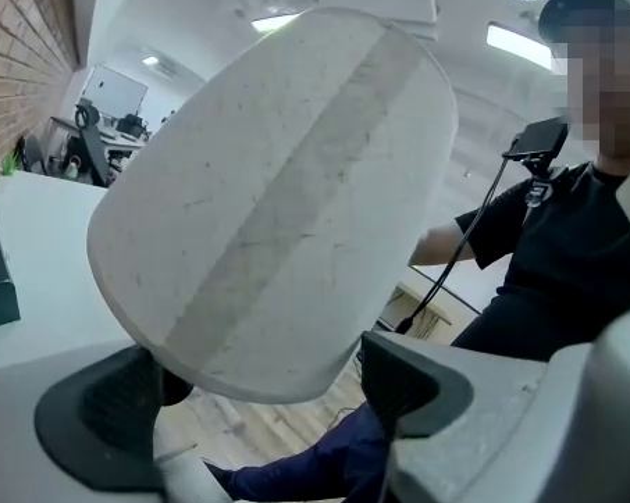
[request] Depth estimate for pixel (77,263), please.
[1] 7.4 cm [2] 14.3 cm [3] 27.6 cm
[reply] [3]
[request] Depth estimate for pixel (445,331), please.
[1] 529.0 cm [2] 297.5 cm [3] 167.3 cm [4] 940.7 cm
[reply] [2]
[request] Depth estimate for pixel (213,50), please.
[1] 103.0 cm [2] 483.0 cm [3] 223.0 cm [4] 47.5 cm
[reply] [3]
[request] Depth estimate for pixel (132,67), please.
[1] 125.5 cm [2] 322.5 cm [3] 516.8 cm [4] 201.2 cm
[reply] [4]
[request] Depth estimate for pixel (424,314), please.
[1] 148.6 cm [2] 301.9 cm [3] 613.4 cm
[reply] [2]
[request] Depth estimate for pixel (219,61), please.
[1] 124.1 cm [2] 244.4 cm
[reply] [2]
